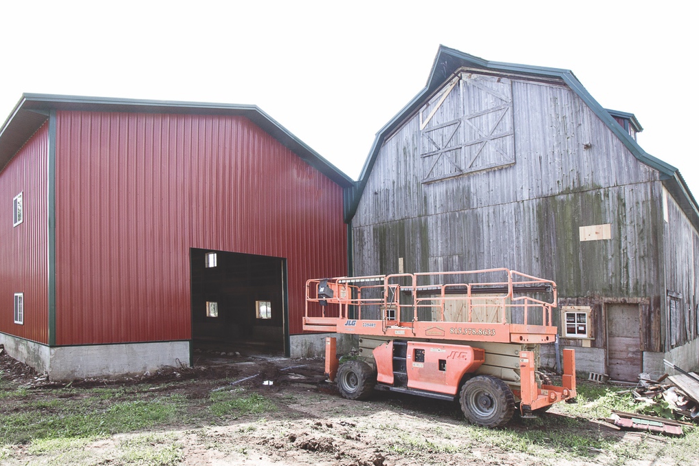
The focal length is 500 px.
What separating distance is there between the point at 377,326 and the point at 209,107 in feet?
30.2

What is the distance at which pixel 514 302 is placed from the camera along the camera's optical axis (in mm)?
14391

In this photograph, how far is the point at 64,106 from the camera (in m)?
13.4

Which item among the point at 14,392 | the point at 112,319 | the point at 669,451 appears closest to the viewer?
the point at 669,451

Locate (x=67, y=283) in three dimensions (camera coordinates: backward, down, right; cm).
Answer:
(-1300, 132, -737)

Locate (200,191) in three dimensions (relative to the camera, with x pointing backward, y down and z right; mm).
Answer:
(-15527, -1295, -4642)

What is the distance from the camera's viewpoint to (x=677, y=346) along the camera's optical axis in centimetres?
1400

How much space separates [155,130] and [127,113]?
0.88 meters

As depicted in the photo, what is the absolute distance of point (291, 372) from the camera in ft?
47.9

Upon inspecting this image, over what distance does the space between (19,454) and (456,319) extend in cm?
1173

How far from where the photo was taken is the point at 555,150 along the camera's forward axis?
14352 mm

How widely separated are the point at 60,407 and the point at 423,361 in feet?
23.5

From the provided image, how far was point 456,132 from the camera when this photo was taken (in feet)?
54.4

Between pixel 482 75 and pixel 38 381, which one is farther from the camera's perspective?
pixel 482 75

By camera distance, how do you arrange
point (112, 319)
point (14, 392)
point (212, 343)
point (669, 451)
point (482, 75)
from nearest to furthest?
point (669, 451) < point (14, 392) < point (112, 319) < point (482, 75) < point (212, 343)

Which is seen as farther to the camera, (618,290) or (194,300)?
(194,300)

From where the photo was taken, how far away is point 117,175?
14.1 metres

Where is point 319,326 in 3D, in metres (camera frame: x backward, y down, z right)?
(-12.15, 2.27, -0.74)

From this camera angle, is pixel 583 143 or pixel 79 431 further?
pixel 583 143

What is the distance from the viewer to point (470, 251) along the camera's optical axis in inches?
633

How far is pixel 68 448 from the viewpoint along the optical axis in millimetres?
7201

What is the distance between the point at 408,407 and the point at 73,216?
9.99m

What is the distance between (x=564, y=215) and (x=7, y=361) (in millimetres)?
18068
